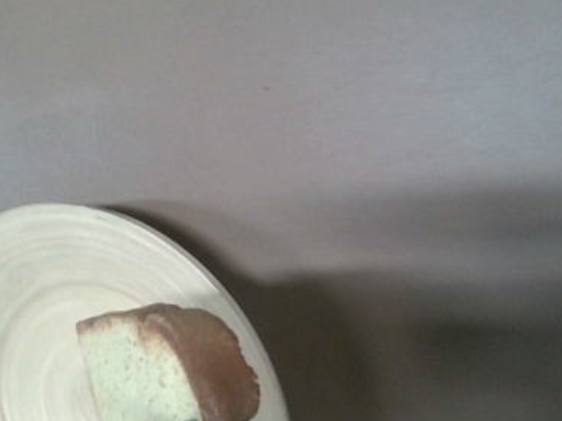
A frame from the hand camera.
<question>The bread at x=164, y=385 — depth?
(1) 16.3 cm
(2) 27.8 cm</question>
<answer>(1)</answer>
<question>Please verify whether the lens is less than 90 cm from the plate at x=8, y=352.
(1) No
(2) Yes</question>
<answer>(2)</answer>
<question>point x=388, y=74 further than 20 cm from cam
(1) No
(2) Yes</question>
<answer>(2)</answer>
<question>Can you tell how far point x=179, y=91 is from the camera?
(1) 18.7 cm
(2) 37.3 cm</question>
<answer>(2)</answer>
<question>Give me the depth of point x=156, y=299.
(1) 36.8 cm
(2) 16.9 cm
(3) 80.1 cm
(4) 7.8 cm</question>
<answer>(1)</answer>
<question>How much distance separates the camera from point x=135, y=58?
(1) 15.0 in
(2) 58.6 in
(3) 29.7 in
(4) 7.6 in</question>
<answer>(1)</answer>
